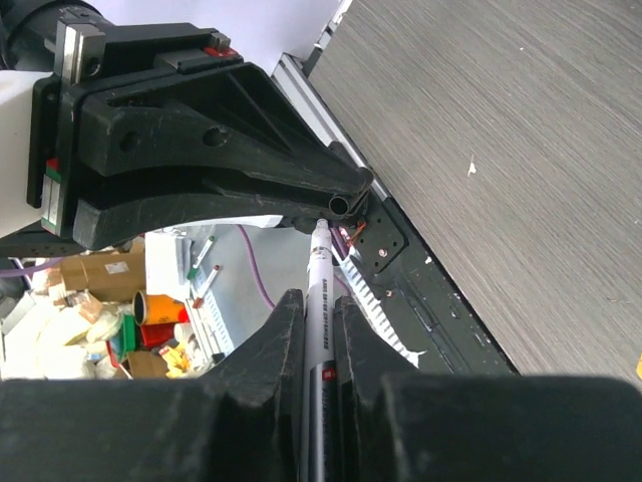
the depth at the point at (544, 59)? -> About 419 millimetres.
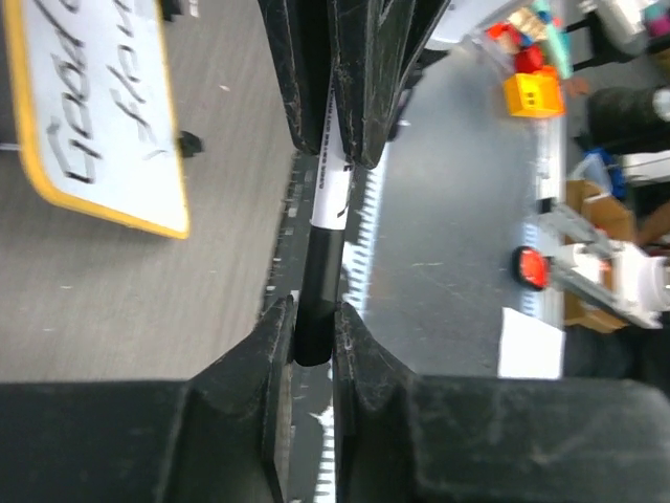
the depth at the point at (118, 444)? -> About 32 millimetres.
